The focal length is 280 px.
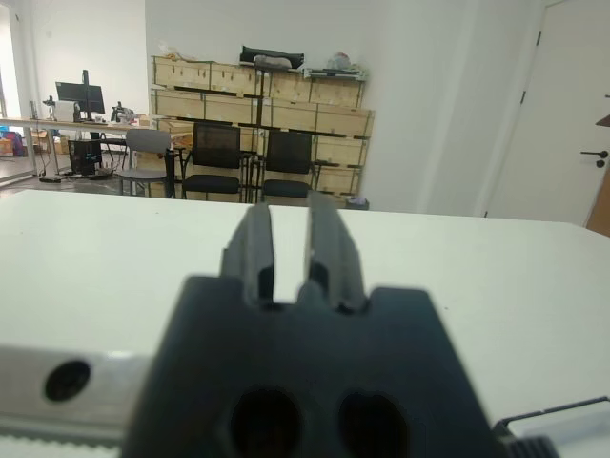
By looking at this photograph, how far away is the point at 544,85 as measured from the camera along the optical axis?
1.859m

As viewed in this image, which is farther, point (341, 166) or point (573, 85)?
point (341, 166)

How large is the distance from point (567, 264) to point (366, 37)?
2845mm

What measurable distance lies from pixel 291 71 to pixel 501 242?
2.565 metres

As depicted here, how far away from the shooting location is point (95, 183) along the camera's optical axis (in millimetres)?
3476

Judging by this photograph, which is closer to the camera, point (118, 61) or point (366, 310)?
point (366, 310)

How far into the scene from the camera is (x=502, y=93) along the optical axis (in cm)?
207.7

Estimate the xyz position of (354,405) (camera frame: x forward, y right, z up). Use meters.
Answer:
(0.045, 0.011, -0.028)

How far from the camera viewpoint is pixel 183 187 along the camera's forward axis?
234.2cm

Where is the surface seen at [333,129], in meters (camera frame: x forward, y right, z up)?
(2.716, 0.432, 0.977)

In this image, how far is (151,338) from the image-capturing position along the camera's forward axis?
24.1cm

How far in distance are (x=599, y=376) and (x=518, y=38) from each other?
2.667 m

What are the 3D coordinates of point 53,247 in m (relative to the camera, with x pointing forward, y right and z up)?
(0.379, -0.318, -0.023)

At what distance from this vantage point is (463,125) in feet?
7.177

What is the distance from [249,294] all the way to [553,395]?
0.295 meters

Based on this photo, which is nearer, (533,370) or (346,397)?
(346,397)

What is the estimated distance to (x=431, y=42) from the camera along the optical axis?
7.047 ft

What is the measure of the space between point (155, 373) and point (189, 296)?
1.7 centimetres

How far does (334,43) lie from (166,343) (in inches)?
126.71

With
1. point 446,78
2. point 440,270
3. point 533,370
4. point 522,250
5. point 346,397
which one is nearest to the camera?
point 346,397

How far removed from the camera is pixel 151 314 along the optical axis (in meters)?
0.271

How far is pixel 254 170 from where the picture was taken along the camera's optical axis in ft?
8.969

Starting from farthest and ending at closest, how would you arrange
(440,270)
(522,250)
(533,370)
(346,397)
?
1. (522,250)
2. (440,270)
3. (533,370)
4. (346,397)
